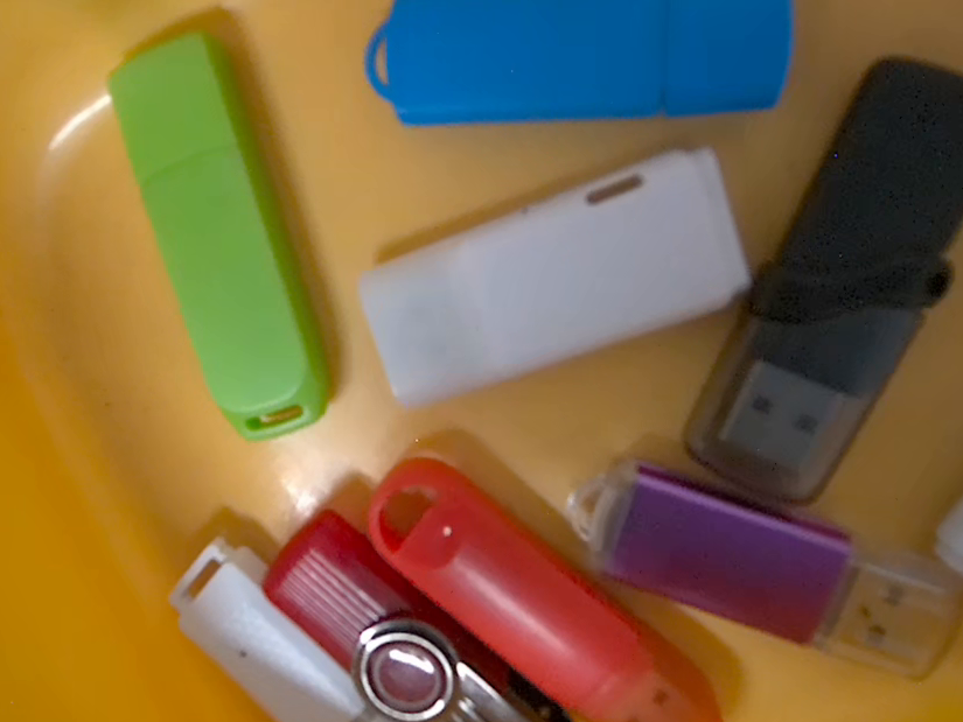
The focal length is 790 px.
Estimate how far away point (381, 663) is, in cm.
13.9
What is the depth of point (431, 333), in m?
0.12
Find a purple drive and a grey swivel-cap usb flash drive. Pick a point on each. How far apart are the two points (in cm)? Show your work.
Purple drive: pixel (772, 569), depth ~ 11.8 cm
Grey swivel-cap usb flash drive: pixel (857, 273), depth ~ 10.6 cm
Difference across the image ~ 4.0 cm
Depth difference = 11.8 - 10.6 = 1.2 cm
Total distance = sqrt(difference across the image**2 + depth difference**2) = sqrt(4.0**2 + 1.2**2) = 4.2 cm
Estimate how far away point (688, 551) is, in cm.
12.1
